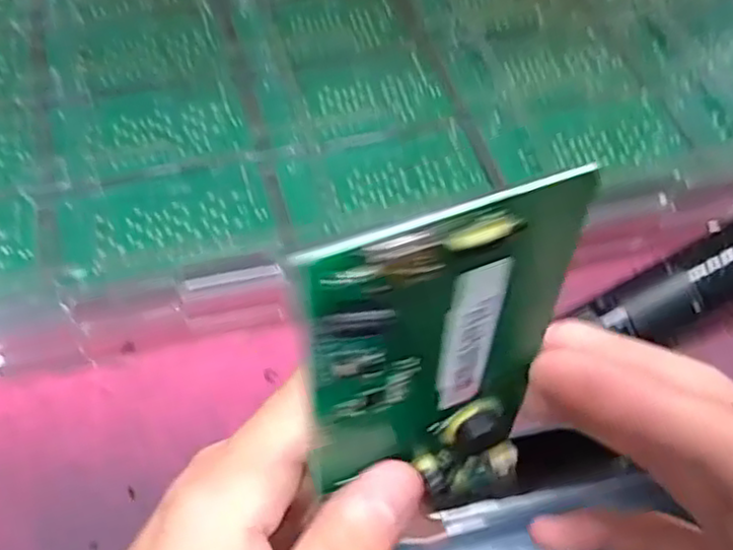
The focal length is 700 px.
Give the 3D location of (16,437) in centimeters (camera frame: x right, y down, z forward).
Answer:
(-16.1, 7.4, 30.2)

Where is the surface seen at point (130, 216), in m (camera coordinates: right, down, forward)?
(-0.122, -0.029, 0.352)

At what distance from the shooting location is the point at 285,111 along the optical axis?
40.5cm

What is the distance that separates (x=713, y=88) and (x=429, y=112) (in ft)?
0.548

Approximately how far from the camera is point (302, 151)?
386 millimetres

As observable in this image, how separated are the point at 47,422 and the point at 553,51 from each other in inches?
14.17

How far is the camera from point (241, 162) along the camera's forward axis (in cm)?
37.6

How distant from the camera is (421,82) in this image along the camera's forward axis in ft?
1.409

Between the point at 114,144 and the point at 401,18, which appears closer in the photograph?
the point at 114,144

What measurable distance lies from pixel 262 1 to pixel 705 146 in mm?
280

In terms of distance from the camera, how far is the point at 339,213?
36.7 cm

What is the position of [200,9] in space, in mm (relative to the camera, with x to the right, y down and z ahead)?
(-109, -168, 458)

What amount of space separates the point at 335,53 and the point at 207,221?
14.7 cm

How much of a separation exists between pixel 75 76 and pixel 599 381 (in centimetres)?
36.2

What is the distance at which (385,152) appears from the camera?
392mm

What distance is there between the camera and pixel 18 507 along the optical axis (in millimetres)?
285

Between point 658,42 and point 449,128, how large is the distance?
0.511 feet

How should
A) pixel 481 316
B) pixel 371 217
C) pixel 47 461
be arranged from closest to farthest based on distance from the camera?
pixel 481 316, pixel 47 461, pixel 371 217

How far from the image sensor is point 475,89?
0.427 m

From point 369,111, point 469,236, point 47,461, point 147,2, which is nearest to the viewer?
point 469,236

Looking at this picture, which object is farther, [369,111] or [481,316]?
[369,111]

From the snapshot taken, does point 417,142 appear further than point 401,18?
No

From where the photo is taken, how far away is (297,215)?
1.193ft
